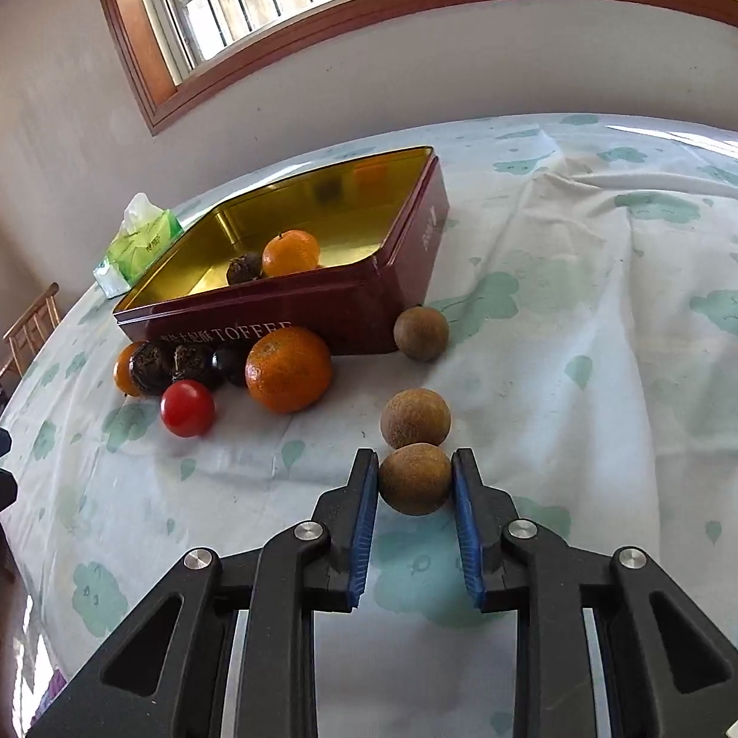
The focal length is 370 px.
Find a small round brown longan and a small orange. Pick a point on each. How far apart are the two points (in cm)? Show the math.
Small round brown longan: at (414, 473), depth: about 10.6 cm
Small orange: at (288, 366), depth: about 15.1 cm
Offset across the image: about 6.3 cm
Depth offset = 15.1 - 10.6 = 4.5 cm
Total distance = sqrt(offset across the image^2 + depth offset^2) = sqrt(6.3^2 + 4.5^2) = 7.7 cm
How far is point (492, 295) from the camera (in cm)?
18.0
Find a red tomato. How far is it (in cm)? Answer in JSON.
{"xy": [187, 409], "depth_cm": 16.2}
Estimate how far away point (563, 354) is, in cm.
14.6
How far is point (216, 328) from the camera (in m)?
0.19
